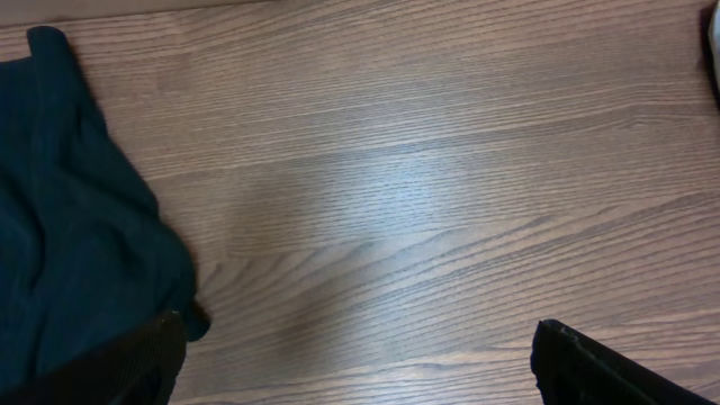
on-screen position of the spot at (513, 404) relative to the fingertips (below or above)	below
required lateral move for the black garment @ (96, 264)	left
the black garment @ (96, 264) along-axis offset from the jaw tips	0.187 meters
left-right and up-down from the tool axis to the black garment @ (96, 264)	left: 0.230 meters; down: 0.114 meters
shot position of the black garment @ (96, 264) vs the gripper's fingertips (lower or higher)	higher
